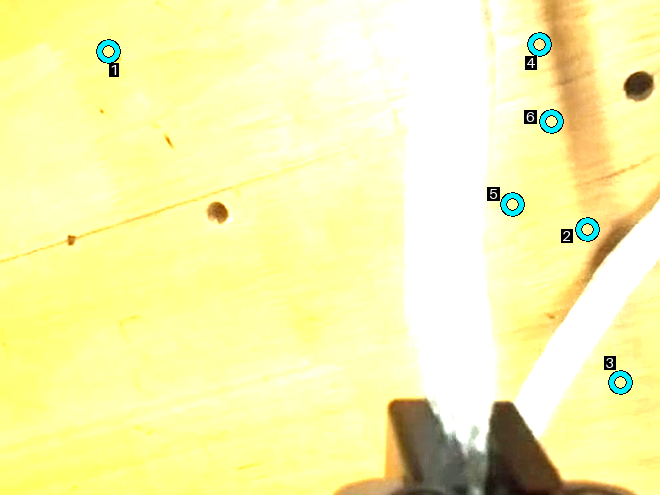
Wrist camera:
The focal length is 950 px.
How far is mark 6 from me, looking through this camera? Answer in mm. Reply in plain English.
Depth: 336 mm.
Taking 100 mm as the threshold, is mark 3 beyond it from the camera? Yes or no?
Yes.
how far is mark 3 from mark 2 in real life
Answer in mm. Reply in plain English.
They're about 59 mm apart.
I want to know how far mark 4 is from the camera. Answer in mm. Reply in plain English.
Approximately 330 mm.
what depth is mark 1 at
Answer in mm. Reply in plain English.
It's 380 mm away.
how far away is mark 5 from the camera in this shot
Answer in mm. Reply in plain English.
Maybe 348 mm.
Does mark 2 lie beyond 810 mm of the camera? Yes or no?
No.
